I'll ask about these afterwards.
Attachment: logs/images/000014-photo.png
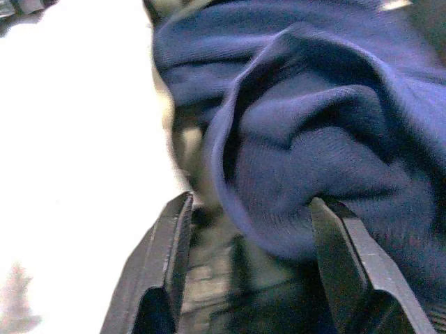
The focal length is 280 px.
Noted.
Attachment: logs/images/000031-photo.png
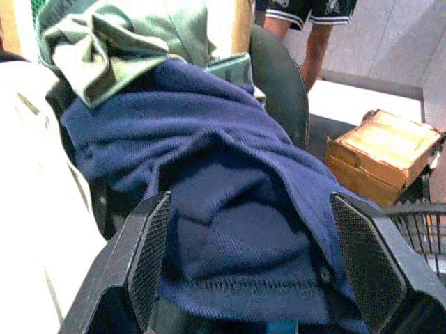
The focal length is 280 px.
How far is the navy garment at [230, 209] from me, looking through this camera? 13.0 cm.
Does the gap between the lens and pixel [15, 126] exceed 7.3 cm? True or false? True.
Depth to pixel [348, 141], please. 89.0 cm.
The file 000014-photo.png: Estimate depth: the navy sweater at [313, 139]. 10.1 cm.
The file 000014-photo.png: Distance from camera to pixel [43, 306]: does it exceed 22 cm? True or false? False.
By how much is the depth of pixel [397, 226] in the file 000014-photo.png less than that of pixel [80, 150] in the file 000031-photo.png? 7.3 cm.
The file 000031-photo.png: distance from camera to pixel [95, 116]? 16.4 cm.
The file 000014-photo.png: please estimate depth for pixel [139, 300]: 6.1 cm.
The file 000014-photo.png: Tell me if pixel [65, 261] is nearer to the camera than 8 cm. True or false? False.
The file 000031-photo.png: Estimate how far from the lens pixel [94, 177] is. 16.5 cm.
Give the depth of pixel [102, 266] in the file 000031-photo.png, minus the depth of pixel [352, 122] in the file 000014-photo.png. -2.8 cm.
